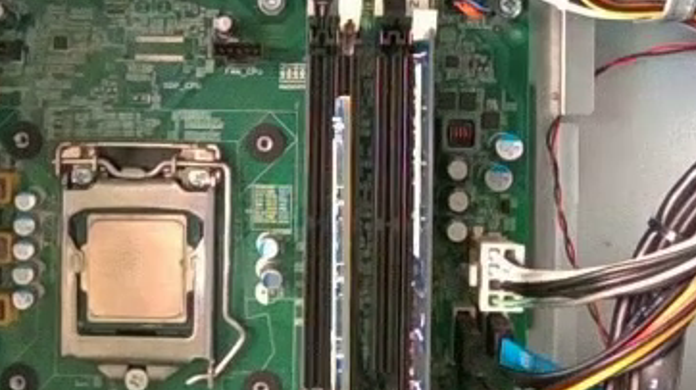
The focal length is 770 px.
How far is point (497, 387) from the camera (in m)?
0.203
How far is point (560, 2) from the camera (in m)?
0.223
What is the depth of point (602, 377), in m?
0.183
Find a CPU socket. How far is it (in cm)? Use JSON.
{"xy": [147, 206], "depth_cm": 23.0}
